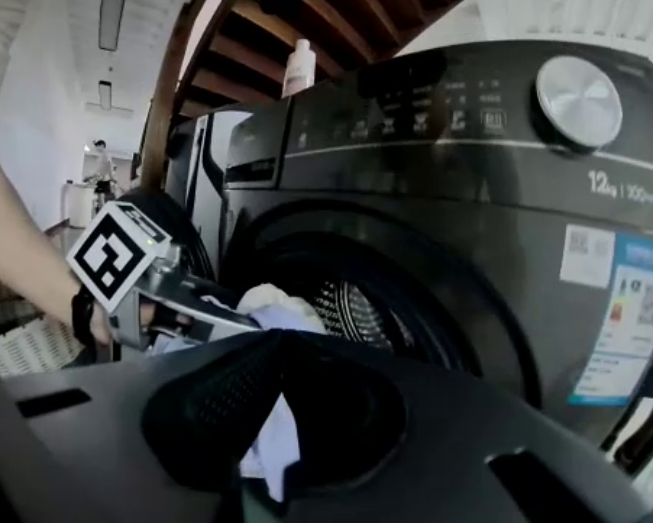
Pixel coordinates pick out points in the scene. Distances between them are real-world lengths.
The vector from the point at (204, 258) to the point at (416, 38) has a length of 2.060 metres.
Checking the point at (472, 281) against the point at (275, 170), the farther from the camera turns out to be the point at (275, 170).
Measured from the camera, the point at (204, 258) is 0.388 metres away.
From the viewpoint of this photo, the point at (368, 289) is 0.201 metres away.
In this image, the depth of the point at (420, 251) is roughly 0.168 metres.
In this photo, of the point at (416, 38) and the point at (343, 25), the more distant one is the point at (416, 38).
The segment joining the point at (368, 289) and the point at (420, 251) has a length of 0.058 metres.
